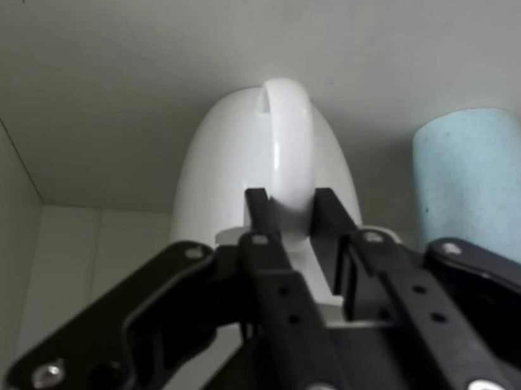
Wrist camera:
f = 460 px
the handle depth estimate = 18.0 cm
the handle span across = 1.5 cm
the handle long side = 6.5 cm
